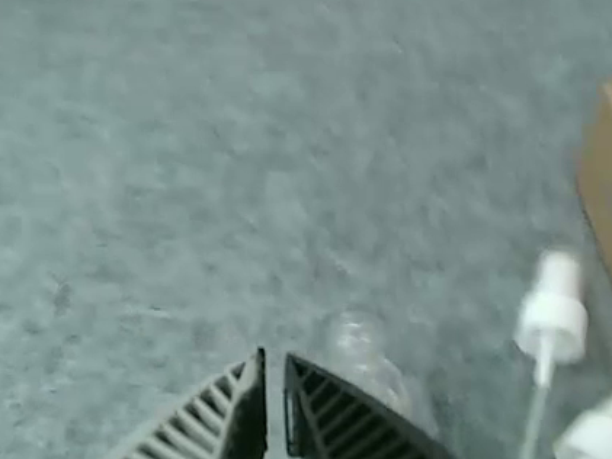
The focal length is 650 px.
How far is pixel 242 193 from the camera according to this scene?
369 millimetres

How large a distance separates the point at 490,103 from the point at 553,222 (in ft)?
0.319

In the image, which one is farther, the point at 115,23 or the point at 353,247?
the point at 115,23

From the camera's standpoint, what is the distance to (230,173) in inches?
14.91

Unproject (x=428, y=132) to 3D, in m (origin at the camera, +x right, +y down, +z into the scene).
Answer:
(0.072, -0.057, 0.387)

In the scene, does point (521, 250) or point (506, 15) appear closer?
point (521, 250)

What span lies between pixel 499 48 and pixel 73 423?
13.34 inches

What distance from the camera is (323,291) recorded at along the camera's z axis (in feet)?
1.049

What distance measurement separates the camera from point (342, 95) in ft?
1.346

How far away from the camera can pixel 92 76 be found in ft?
1.444

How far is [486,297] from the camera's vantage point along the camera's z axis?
0.312m

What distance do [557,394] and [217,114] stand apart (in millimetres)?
253

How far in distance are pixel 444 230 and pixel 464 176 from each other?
43 millimetres

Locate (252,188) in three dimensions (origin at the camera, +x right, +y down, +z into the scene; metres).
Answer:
(-0.030, -0.023, 0.371)

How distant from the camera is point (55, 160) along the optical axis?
39.7cm

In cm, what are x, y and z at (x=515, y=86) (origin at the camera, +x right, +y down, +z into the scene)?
(13.1, -9.0, 41.1)

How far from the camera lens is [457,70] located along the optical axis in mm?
420

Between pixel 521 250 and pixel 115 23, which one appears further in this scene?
pixel 115 23

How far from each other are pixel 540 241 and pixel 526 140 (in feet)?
0.254

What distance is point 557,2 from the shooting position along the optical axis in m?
0.460

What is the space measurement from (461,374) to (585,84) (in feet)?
0.727
